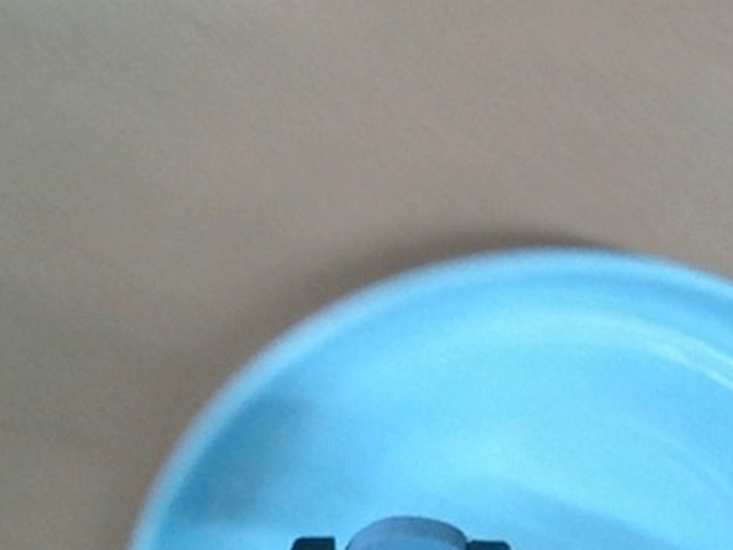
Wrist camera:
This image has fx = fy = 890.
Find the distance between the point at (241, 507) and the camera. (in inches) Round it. 8
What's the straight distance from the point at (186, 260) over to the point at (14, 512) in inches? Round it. 3
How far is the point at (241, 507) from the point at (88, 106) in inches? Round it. 4
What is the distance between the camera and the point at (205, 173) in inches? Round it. 8
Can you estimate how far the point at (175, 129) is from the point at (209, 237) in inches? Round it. 1
